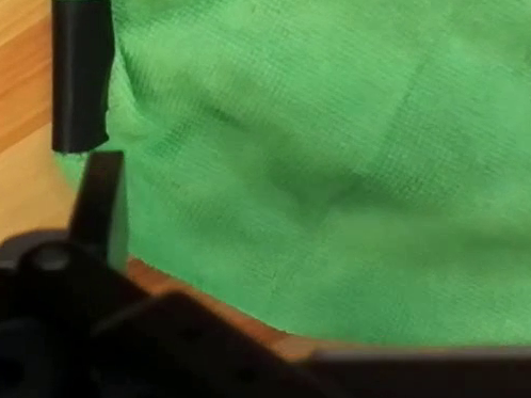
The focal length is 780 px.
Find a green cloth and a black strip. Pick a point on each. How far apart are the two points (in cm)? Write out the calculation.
Green cloth: pixel (353, 93), depth: about 21.9 cm
Black strip: pixel (83, 18), depth: about 23.6 cm
Gap across the image: about 8.2 cm
Depth gap = 23.6 - 21.9 = 1.7 cm
Distance = sqrt(gap across the image^2 + depth gap^2) = sqrt(8.2^2 + 1.7^2) = 8.4 cm
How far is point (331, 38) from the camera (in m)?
0.22
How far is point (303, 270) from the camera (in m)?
0.24
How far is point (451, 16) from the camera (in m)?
0.21
